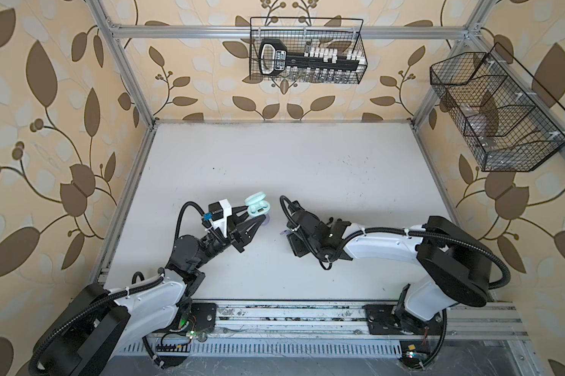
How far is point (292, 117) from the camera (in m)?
1.249
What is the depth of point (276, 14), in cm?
90.1
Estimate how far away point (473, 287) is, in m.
0.433
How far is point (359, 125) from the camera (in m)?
1.229
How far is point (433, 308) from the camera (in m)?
0.570
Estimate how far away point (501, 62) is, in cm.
80.3
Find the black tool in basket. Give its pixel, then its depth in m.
(274, 58), 0.848 m
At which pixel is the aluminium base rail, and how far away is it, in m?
(292, 329), 0.742 m
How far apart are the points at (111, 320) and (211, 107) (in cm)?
89.6
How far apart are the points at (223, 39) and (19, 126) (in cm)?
62.8
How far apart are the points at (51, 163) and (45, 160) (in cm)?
2.2
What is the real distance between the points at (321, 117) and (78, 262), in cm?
101.5
